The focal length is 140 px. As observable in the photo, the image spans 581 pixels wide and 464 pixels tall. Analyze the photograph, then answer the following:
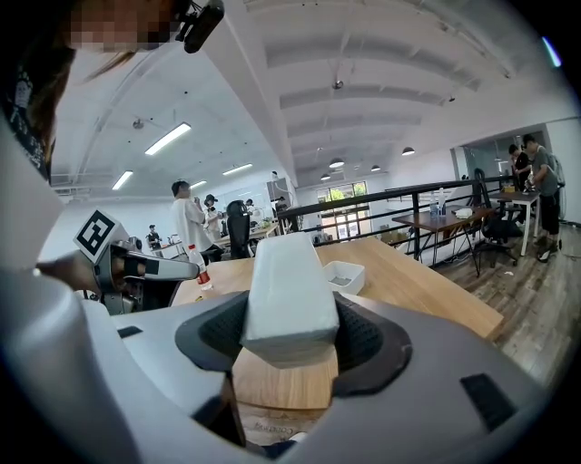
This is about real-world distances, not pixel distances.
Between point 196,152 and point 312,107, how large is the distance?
13.033 ft

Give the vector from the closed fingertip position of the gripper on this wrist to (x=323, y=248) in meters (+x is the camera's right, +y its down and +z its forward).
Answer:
(0.203, 0.069, 0.706)

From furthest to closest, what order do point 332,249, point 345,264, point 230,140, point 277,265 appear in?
point 230,140
point 332,249
point 345,264
point 277,265

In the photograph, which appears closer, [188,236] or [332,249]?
[332,249]

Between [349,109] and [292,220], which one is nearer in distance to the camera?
[292,220]

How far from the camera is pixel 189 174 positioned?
493.5cm

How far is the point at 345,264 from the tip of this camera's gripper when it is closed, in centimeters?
39.9

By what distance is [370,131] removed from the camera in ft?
13.040

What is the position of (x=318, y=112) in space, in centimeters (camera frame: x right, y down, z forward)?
(74.2, -320.7, 309.6)

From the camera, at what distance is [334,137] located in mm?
4311

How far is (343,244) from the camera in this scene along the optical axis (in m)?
0.813

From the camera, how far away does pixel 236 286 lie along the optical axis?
559 mm

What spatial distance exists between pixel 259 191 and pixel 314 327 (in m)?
5.902

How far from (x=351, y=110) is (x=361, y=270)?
4.589m

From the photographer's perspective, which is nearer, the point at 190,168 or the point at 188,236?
the point at 188,236

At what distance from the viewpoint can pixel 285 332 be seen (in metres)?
0.064

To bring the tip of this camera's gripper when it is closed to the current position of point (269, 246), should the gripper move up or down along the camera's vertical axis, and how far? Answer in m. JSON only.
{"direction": "up", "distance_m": 0.039}

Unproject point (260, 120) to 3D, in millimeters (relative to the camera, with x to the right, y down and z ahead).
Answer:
(-361, -1286, 1371)

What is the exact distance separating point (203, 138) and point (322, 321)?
5016mm

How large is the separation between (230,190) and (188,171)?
78.63 inches

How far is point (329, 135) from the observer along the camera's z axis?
420.1 centimetres

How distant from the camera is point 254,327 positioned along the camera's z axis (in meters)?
0.068

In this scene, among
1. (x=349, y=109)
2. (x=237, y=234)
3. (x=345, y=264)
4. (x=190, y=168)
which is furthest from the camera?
(x=190, y=168)

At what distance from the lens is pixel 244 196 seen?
5642 millimetres

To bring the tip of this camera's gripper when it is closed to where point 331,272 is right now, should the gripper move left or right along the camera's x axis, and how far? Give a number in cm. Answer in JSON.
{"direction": "right", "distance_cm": 15.3}

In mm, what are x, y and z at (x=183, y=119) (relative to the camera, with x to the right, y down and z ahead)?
(-2524, -2578, 2202)

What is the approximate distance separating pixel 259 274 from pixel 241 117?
4.380m
